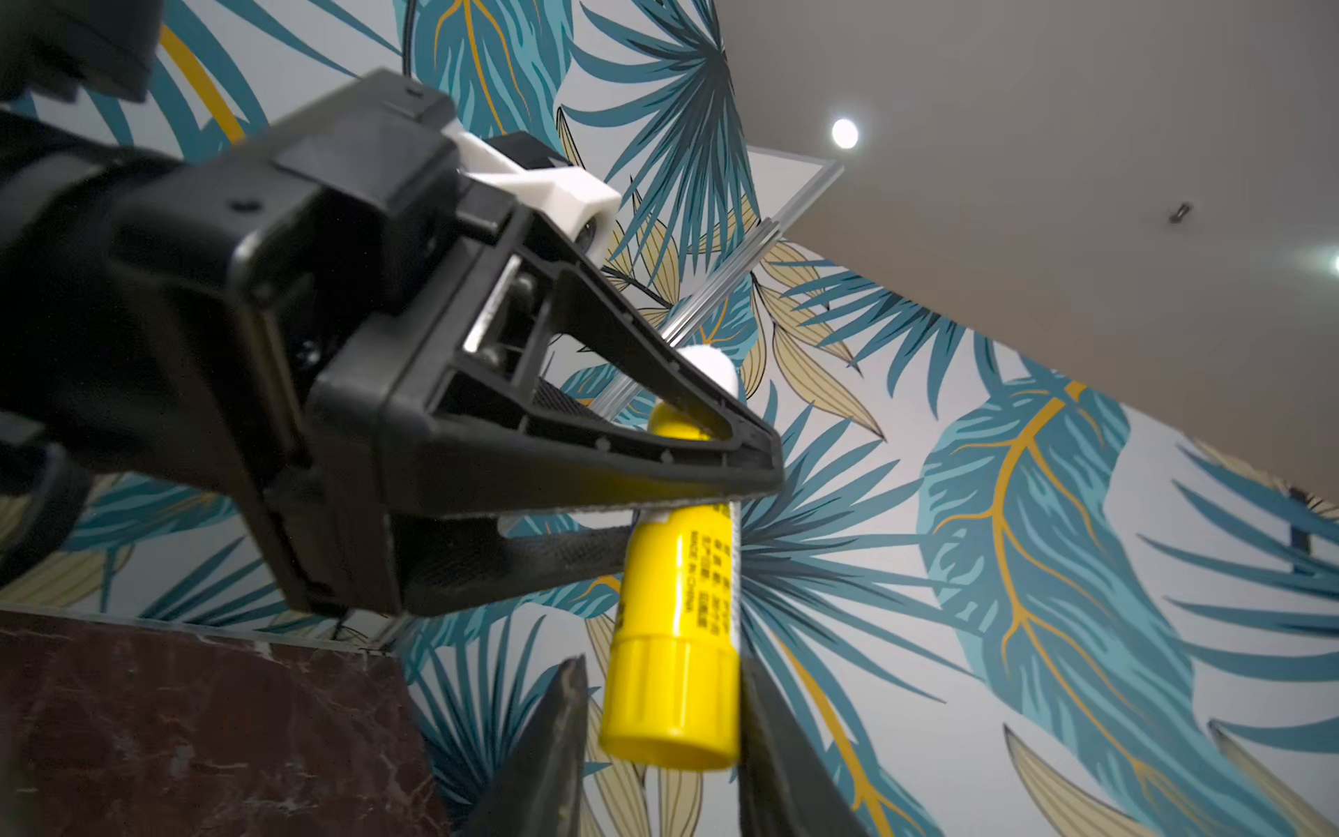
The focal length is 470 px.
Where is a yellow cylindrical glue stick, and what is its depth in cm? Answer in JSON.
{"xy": [671, 687], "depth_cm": 7.6}
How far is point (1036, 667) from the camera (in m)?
0.489
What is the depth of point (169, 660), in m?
0.492
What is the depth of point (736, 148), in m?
0.720
